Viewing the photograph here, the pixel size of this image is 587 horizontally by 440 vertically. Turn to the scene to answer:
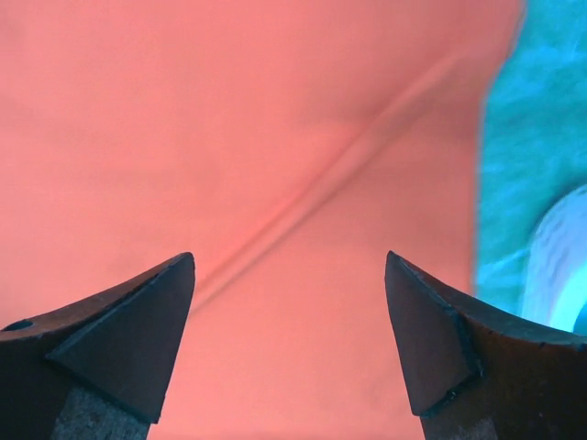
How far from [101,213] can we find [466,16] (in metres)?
0.283

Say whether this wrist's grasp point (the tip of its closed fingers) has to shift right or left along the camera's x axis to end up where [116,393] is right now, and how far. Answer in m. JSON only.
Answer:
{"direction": "left", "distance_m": 0.040}

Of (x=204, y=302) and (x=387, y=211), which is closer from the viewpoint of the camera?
(x=387, y=211)

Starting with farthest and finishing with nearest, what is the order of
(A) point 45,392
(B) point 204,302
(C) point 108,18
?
1. (B) point 204,302
2. (C) point 108,18
3. (A) point 45,392

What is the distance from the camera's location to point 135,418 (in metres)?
0.097

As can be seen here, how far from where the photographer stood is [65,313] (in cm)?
8.4

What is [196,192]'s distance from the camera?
26.1 centimetres

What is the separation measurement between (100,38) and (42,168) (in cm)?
11.3

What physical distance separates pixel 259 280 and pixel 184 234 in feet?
0.221

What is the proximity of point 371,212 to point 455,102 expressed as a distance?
0.086m

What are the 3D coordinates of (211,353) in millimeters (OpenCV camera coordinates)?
(-80, 121, 321)

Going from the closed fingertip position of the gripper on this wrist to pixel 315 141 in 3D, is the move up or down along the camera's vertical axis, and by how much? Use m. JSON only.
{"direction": "up", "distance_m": 0.068}

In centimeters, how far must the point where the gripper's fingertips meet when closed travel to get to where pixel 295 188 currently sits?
10.7

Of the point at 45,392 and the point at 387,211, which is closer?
the point at 45,392

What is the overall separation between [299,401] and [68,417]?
0.289m

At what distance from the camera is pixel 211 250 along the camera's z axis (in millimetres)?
278

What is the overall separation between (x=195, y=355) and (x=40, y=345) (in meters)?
0.285

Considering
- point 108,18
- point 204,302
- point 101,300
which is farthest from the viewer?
point 204,302

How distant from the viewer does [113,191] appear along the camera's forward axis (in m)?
0.271

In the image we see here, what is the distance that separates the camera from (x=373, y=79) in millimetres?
215

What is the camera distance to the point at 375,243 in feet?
0.840

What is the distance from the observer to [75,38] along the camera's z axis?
232 millimetres

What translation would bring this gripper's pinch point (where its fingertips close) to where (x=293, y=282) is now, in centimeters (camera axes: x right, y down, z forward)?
(-0.1, 3.1, 13.0)

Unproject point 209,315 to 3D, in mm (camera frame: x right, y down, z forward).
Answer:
(-77, 83, 304)

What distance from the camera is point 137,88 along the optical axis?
239 millimetres

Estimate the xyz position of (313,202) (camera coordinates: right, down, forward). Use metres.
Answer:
(0.009, -0.011, 0.251)
